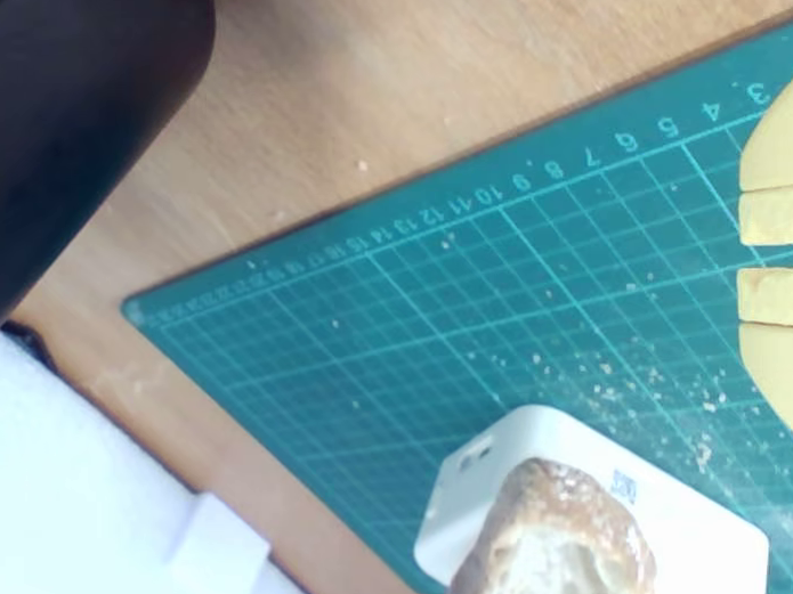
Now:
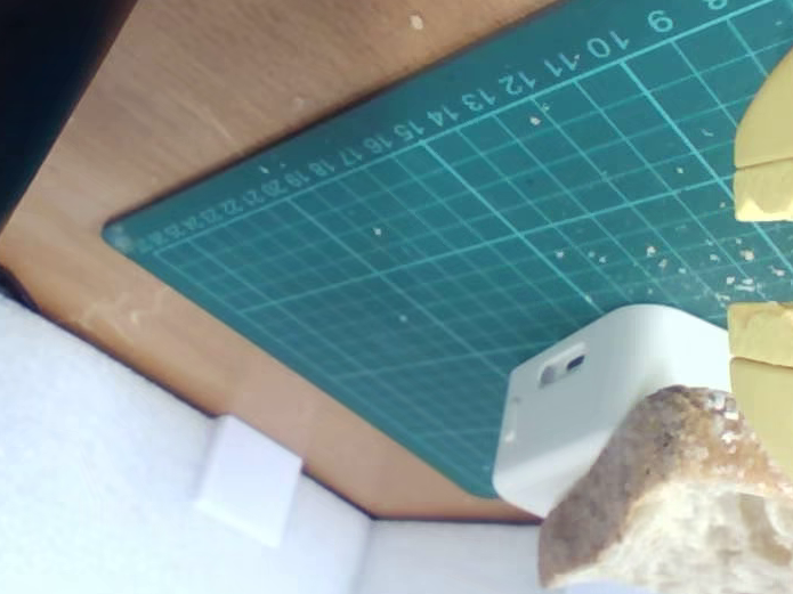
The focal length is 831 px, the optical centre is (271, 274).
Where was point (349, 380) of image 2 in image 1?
[312, 462]
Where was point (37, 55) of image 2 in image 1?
[90, 148]
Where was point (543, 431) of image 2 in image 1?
[455, 507]
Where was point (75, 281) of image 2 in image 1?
[94, 349]
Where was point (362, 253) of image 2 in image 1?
[323, 342]
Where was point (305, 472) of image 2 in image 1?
[272, 559]
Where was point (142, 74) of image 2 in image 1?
[167, 182]
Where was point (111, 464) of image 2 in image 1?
[98, 518]
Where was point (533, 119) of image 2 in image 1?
[444, 244]
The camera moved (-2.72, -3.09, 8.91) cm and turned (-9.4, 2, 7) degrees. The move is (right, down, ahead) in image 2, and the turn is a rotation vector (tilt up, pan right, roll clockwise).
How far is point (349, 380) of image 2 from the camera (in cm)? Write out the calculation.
In image 1: (312, 462)
Lens distortion: small
Without the rotation = (312, 462) rotated by (9.4, -2, -7) degrees = (296, 318)
Shift in y = 318 - 380 = -62 px
Pixels from centre = 318 - 274 = 44 px
Depth = (focal length * move down - pixels from centre * move ahead) / shift = (831 * (-3.09) - 44 * 8.91) / (-62) = (-2567.79 - 392.04) / (-62) = -2959.83 / (-62) = 47.7 cm
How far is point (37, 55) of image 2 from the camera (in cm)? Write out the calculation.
In image 1: (90, 148)
Lens distortion: small
Without the rotation = (90, 148) rotated by (9.4, -2, -7) degrees = (29, 29)
Shift in y = 29 - 55 = -26 px
Pixels from centre = 29 - 274 = -245 px
Depth = (focal length * move down - pixels from centre * move ahead) / shift = (831 * (-3.09) - (-245) * 8.91) / (-26) = (-2567.79 - (-2182.95)) / (-26) = -384.84 / (-26) = 14.8 cm
